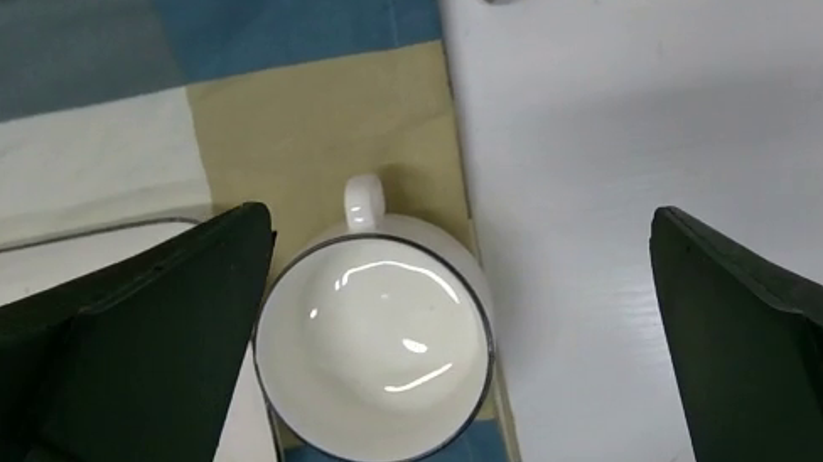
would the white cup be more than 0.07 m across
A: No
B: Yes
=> B
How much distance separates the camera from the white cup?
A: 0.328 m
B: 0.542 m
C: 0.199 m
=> A
